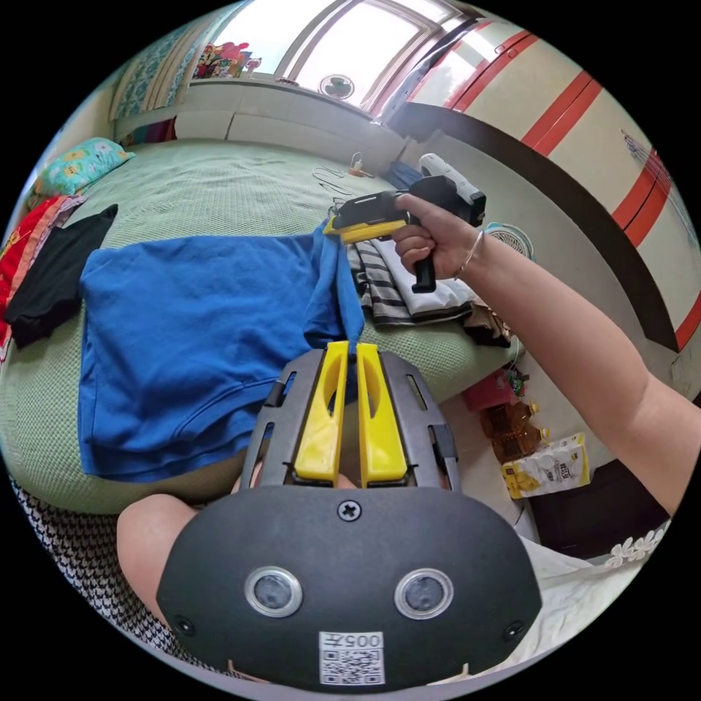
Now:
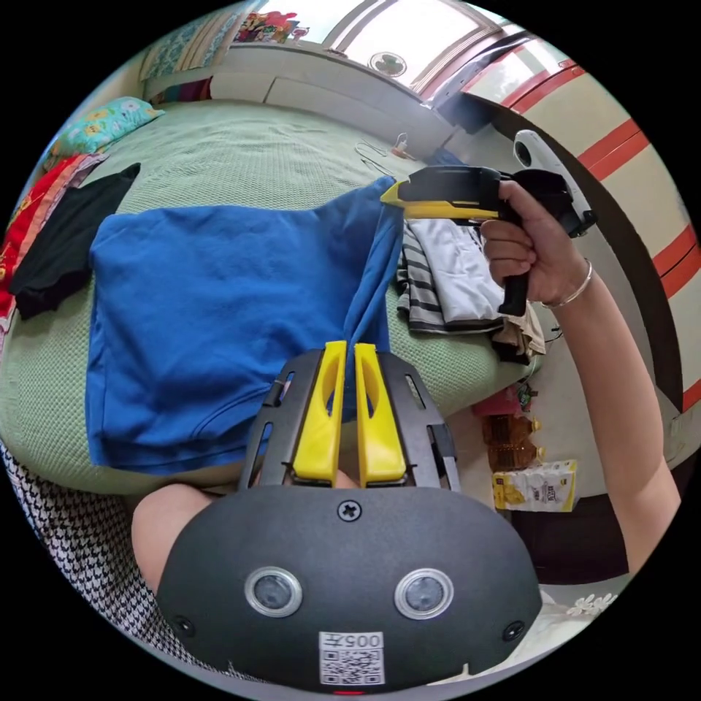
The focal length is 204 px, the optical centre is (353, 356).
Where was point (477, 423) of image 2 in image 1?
[475, 419]
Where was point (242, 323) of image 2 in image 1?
[215, 333]
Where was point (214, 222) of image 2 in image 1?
[186, 251]
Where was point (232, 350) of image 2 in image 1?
[207, 355]
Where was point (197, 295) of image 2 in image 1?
[175, 313]
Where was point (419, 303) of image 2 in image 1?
[381, 300]
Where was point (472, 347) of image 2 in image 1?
[443, 335]
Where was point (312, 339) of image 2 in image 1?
[279, 339]
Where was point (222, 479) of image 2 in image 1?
[210, 489]
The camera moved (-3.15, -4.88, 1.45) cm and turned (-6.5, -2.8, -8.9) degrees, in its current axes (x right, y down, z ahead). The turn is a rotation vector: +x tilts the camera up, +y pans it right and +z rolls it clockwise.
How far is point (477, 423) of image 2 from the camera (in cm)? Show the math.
Match in image 1: (475, 419)
Lens distortion: too large to triangulate
Estimated depth: about 138.0 cm
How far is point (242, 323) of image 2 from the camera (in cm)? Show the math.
Match in image 1: (215, 333)
Lens distortion: too large to triangulate
Estimated depth: about 24.1 cm
